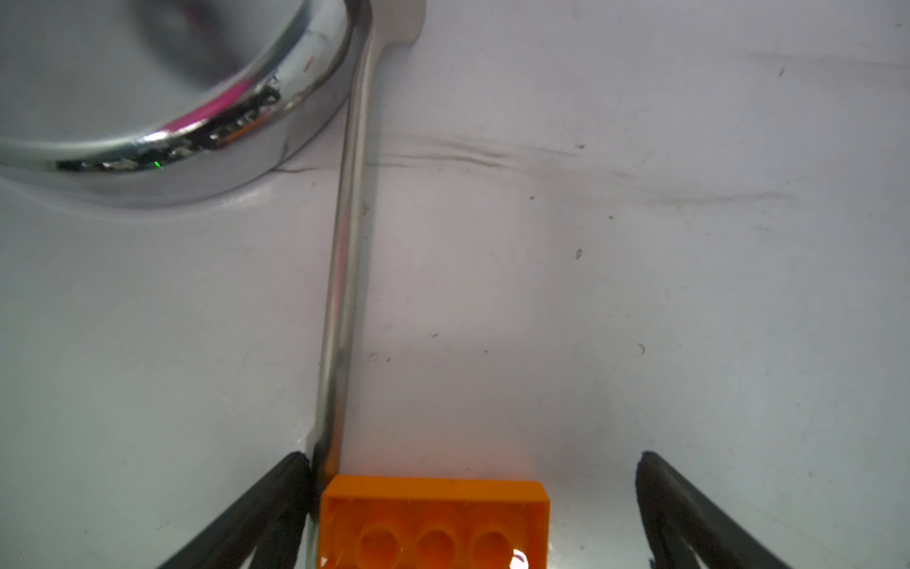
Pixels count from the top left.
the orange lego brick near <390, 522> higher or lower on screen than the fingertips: Lower.
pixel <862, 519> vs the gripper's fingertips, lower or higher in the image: Lower.
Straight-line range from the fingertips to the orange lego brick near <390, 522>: 1 inch.
